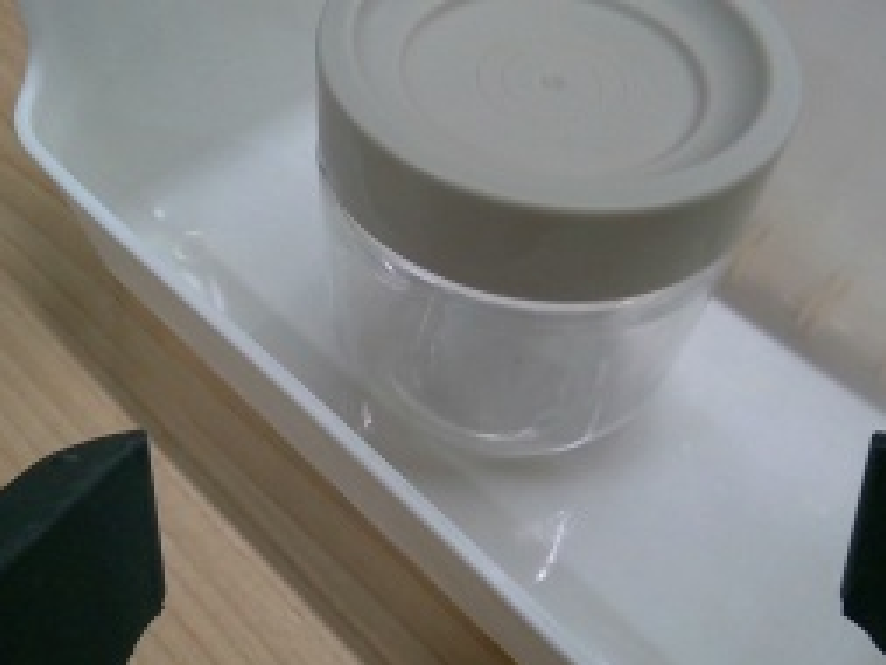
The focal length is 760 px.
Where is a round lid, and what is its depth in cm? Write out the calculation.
Pixel: (555, 131)
Edges: (320, 150), (779, 150)
Size in pixels = 779 - 320 = 459 px
True size ~ 7.1 cm
Distance = focal length * true size / size in pixels = 760 * 7.1 / 459 = 11.8 cm
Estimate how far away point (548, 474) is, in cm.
18.3
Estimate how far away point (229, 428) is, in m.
0.189
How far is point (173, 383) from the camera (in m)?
0.196
